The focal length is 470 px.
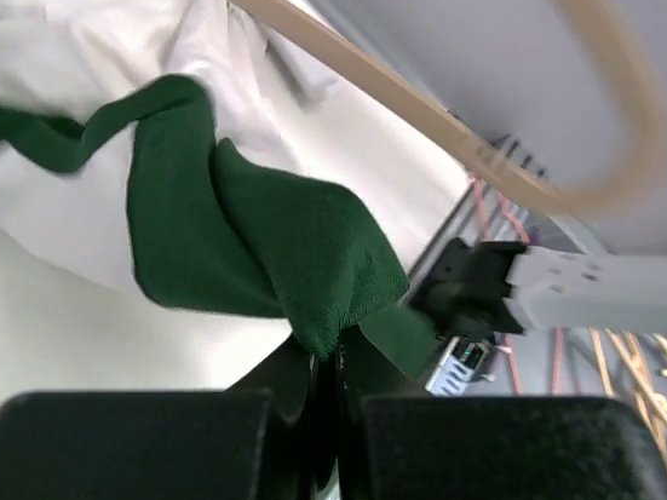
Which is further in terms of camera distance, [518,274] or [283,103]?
[283,103]

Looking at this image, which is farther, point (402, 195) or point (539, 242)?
point (539, 242)

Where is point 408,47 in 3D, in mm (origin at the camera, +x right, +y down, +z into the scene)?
(109, -293, 682)

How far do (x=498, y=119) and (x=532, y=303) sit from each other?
0.375 meters

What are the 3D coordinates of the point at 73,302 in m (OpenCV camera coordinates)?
(-0.229, 0.046, 0.413)

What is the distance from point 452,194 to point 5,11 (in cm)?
53.1

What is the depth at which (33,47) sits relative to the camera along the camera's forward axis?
17.78 inches

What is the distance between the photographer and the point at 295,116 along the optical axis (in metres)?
0.559

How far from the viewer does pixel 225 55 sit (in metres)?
0.513

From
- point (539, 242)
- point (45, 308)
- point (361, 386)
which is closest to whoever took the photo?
point (361, 386)

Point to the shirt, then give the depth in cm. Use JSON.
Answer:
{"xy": [269, 240], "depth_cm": 14.6}

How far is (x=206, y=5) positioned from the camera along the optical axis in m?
0.528

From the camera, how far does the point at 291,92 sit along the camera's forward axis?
565 mm

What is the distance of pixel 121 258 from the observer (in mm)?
418

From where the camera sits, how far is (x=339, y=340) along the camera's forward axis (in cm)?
10.6

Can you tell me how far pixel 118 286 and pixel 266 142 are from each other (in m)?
0.198

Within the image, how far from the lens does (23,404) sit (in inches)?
1.35

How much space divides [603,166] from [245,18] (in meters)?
0.515
